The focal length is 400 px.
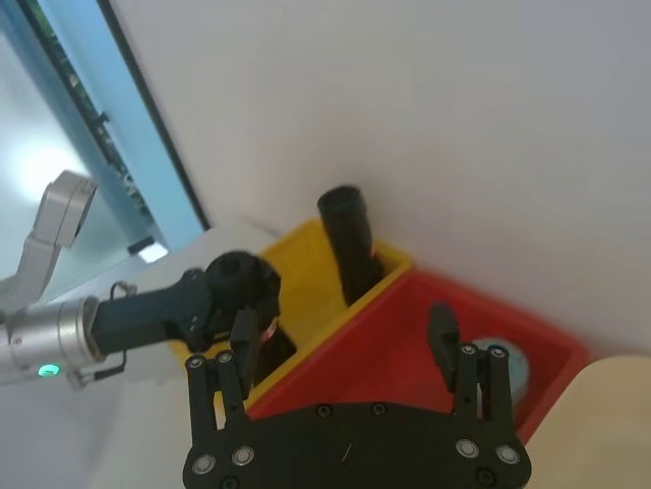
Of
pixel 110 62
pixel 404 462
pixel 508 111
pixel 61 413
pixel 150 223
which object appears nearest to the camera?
pixel 404 462

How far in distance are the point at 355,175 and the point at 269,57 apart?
16.3 cm

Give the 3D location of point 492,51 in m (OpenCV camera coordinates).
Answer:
(0.111, -0.129, 0.265)

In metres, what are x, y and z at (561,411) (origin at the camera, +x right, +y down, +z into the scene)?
(0.165, 0.117, 0.278)

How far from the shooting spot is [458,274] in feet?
1.345

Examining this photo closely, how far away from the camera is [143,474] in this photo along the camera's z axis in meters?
0.381

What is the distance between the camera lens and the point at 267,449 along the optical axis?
0.339 ft

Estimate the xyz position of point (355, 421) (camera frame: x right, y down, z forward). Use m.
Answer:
(0.008, 0.049, 0.110)

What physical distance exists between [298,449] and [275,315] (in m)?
0.249

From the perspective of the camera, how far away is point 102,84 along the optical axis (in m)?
1.092

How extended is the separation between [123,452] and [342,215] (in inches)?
12.87

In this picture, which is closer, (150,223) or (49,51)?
(49,51)

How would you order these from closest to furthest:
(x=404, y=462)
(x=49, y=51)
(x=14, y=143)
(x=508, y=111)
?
(x=404, y=462), (x=508, y=111), (x=49, y=51), (x=14, y=143)

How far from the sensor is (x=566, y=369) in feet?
0.966

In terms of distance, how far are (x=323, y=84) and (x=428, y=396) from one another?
323mm

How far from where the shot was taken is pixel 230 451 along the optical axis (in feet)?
0.339

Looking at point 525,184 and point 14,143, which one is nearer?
point 525,184

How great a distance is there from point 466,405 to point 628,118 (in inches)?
8.05

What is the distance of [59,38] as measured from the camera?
1.204 metres

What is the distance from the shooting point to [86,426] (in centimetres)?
43.8

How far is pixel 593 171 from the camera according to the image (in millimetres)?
259

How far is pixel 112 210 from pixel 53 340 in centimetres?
193.8

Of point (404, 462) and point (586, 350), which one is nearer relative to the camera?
point (404, 462)
